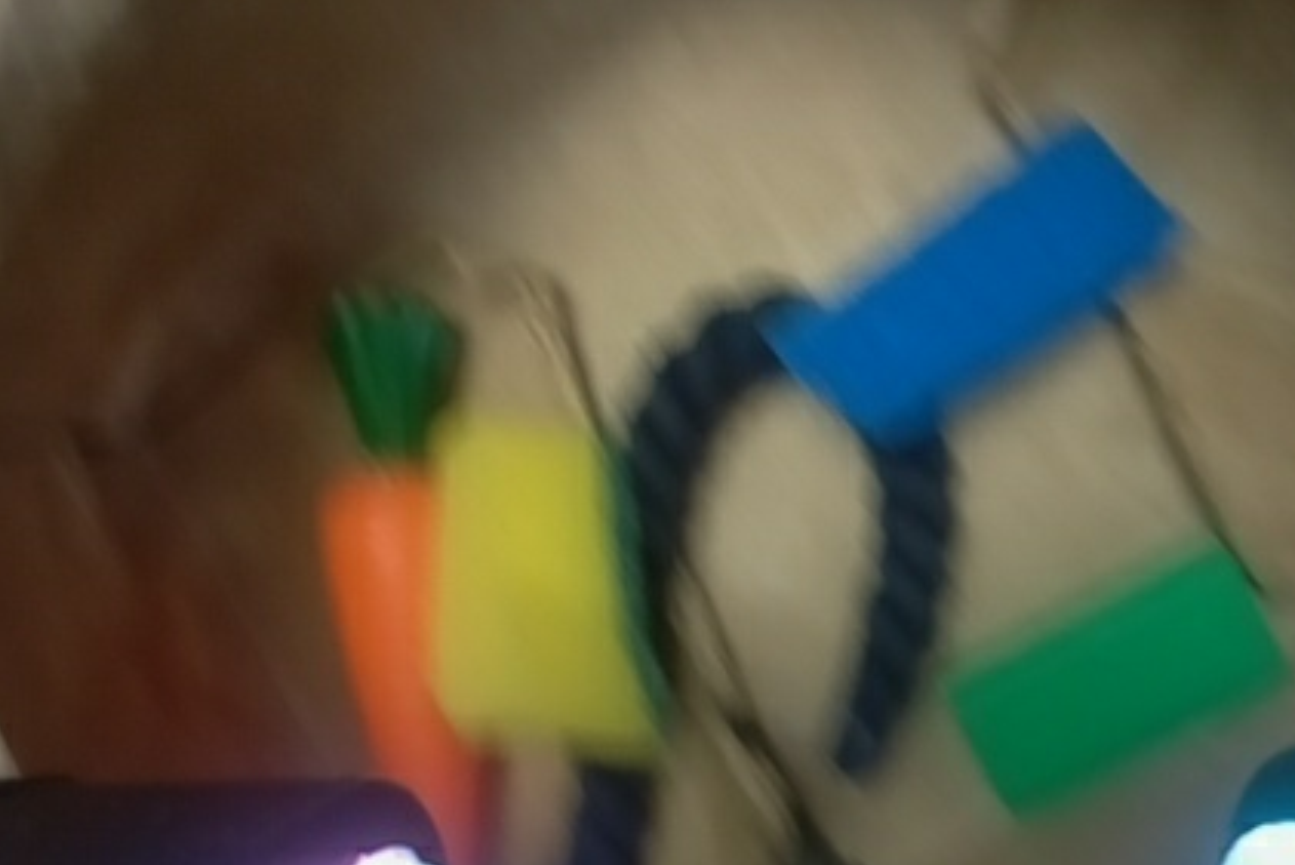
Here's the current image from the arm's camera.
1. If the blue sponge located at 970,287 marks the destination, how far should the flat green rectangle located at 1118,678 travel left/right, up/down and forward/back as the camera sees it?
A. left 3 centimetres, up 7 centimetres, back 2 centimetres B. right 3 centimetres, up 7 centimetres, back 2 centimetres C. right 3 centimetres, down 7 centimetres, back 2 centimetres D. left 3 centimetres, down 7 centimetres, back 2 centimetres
A.
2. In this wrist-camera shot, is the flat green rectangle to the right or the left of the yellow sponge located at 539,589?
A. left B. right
B.
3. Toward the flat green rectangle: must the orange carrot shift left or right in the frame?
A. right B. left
A.
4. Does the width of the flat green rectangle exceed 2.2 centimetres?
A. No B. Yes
B.
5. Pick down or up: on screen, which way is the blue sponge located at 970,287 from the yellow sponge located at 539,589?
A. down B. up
B.
